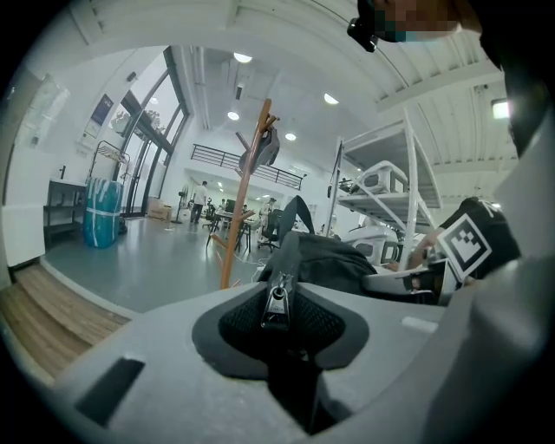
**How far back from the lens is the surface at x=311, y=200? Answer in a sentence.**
The surface at x=311, y=200 is at a depth of 5.695 meters.

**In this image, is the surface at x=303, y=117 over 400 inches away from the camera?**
no

